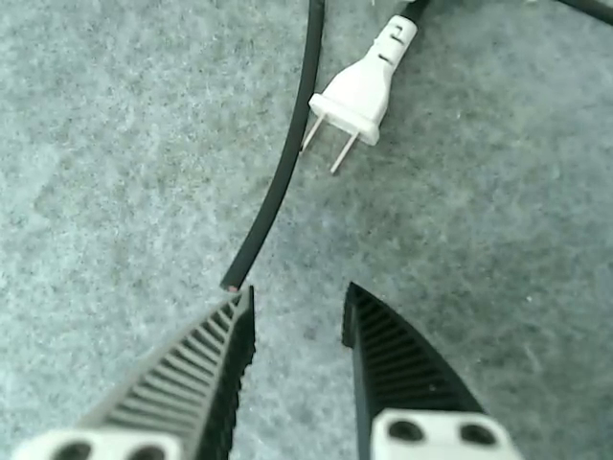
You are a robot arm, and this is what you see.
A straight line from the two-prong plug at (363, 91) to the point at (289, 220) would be 4.9 cm long.
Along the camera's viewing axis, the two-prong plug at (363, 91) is 13.4 cm out.
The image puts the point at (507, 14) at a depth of 13.8 cm.
